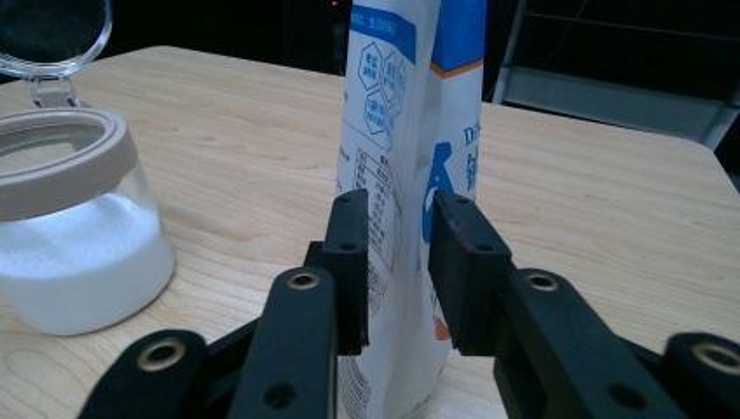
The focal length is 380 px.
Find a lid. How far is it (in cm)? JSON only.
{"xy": [91, 161], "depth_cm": 15.8}
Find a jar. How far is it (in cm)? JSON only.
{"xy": [86, 250], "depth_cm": 17.2}
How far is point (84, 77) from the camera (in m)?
0.513
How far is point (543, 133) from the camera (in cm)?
40.7
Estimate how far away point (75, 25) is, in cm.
19.4
